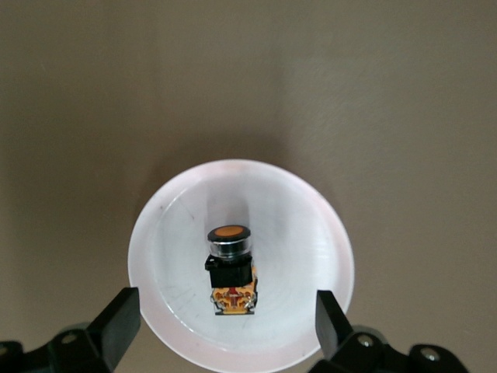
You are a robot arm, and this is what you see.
The gap from the gripper tips to the switch near (231, 269) is around 6.8 centimetres.
The distance from the fingertips to the plate near (311, 224) is 10.6 centimetres.
